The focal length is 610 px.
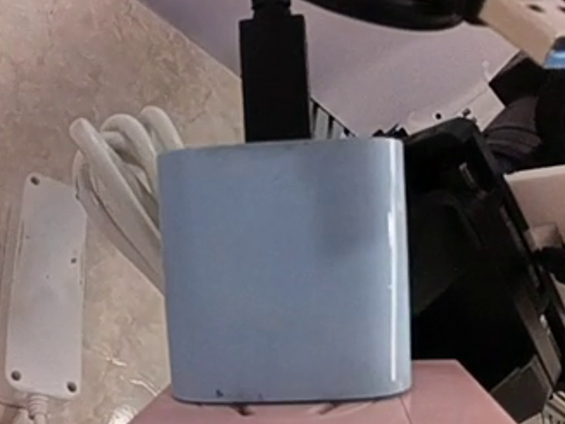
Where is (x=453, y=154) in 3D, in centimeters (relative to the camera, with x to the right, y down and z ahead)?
(5.0, -1.7, 17.4)

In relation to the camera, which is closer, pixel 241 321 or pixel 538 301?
pixel 241 321

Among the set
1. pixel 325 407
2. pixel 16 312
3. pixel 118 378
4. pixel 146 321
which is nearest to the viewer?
pixel 325 407

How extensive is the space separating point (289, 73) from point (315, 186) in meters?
0.026

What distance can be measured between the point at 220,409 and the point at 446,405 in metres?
0.034

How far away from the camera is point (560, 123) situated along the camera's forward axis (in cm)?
21.4

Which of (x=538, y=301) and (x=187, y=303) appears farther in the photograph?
(x=538, y=301)

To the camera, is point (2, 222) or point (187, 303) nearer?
point (187, 303)

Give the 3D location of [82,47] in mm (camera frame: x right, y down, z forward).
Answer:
(-196, -162, 564)

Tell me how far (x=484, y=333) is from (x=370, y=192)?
10.1cm

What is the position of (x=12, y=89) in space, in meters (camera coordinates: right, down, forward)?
(-0.225, -0.105, 0.473)

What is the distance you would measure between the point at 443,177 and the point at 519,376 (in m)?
0.063

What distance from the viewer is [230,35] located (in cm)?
77.6

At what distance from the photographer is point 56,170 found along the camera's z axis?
1.516ft

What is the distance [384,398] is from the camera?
0.089 meters

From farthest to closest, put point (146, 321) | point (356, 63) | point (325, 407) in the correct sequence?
point (356, 63) → point (146, 321) → point (325, 407)

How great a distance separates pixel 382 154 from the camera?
0.093 m

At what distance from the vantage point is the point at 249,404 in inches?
3.51

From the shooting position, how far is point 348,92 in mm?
841

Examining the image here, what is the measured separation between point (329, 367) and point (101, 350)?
13.74 inches

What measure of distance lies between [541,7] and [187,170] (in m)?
0.060

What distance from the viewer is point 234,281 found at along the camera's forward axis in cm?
9.1

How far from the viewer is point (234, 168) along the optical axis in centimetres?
9.3
